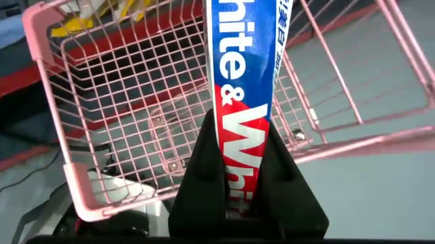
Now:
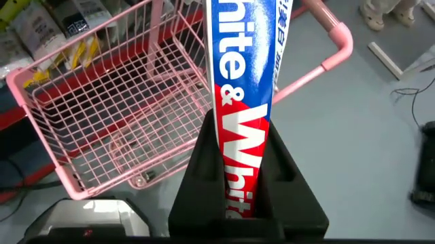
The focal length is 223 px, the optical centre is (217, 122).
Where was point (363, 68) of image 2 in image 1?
out of view
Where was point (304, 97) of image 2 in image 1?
[387, 106]
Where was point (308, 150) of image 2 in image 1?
[377, 173]
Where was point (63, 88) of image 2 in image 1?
[103, 44]
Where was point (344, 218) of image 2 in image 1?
out of view
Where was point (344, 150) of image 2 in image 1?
[426, 182]
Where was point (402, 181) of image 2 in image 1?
out of view
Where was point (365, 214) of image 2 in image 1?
out of view
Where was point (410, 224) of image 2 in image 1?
out of view
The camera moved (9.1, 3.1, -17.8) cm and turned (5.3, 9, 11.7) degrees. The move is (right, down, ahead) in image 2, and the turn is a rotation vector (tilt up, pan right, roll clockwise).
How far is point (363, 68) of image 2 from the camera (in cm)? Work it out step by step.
Same point in image 1: out of view, so can't triangulate
Estimated depth ≈ 153.4 cm
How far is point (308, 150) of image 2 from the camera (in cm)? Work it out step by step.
Same point in image 1: (377, 173)
Lens distortion: small
Without the rotation = (377, 173) rotated by (-5.3, -9, -11.7) degrees = (340, 161)
Disparity in x = 340 - 308 = 32 px
Pixels from centre = 340 - 217 = 123 px
Depth = (focal length * move right - pixels from centre * move ahead) / disparity = (223 * 9.1 - 123 * (-17.8)) / 32 = (2029.3 - (-2189.4)) / 32 = 4218.7 / 32 = 131.8 cm
